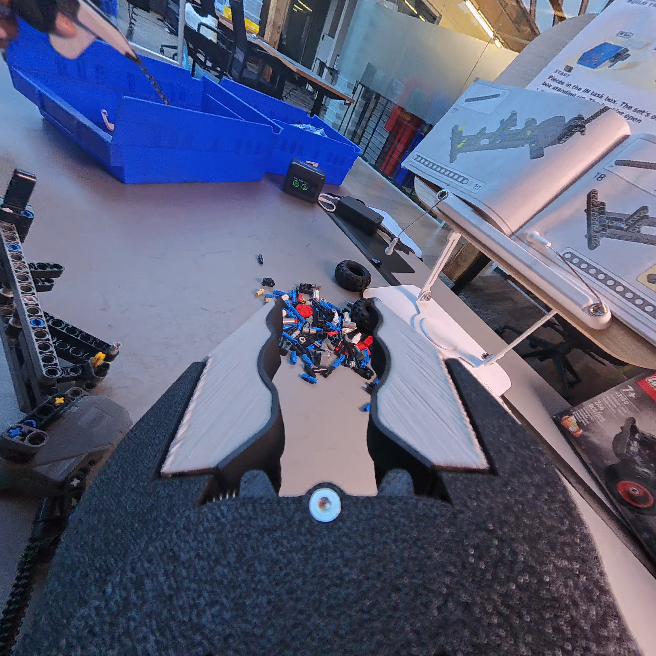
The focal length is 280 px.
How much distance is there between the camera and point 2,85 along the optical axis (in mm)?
407

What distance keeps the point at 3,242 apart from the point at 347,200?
572mm

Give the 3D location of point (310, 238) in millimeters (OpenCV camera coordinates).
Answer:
(-31, -156, 477)

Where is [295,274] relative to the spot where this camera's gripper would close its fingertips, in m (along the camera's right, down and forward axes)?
(-0.046, -0.060, 0.232)

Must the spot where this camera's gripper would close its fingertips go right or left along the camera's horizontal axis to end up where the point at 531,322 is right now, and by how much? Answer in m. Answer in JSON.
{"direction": "right", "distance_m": 2.020}

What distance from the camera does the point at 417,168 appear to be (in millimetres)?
366

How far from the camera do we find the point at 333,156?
0.693m

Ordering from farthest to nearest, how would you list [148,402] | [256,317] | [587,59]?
[587,59] → [148,402] → [256,317]

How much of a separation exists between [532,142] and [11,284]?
0.438 meters

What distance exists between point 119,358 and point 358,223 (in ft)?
1.723

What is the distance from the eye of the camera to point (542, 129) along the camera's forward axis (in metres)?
0.275

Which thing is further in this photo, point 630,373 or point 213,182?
point 630,373

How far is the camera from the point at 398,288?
1.559ft

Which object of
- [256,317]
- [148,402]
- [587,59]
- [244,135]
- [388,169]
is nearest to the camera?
[256,317]

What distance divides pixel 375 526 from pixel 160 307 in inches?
10.65

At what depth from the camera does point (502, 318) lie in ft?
8.106

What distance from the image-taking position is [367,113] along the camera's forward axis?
4908mm

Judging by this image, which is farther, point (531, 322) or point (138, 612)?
point (531, 322)

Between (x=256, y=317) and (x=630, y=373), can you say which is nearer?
(x=256, y=317)

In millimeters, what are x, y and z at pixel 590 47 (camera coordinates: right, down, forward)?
(266, -284, 279)

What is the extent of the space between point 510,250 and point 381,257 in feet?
0.947

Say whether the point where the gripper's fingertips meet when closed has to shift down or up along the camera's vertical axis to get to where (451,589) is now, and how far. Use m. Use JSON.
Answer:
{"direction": "down", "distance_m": 0.054}

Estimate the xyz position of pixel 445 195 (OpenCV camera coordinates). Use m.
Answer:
(0.138, -0.156, 0.324)

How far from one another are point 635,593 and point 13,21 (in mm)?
828

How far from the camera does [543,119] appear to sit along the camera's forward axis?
0.278 meters

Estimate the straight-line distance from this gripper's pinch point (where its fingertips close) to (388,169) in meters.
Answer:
5.541

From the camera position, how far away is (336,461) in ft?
0.737
